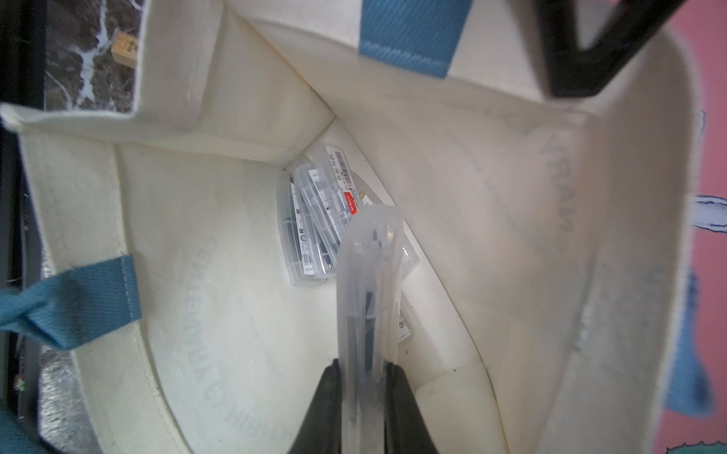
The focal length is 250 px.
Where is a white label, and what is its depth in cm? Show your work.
Pixel: (299, 216)
Edge pixels: (295, 188), (309, 275)
Apparent size = sqrt((309 - 295)**2 + (275 - 188)**2) = 88 px
True size ~ 9.1 cm
Distance from the camera = focal length * true size / apparent size = 250 * 9.1 / 88 = 25.9 cm
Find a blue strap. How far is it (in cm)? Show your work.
Pixel: (410, 30)
Edge pixels: (360, 30), (459, 39)
Apparent size = sqrt((459 - 360)**2 + (39 - 30)**2) = 99 px
True size ~ 3.3 cm
Distance from the camera = focal length * true size / apparent size = 250 * 3.3 / 99 = 8.3 cm
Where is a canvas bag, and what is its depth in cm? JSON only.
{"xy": [142, 190], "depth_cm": 14.3}
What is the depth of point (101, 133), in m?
0.11
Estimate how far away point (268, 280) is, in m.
0.25
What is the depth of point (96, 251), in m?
0.13
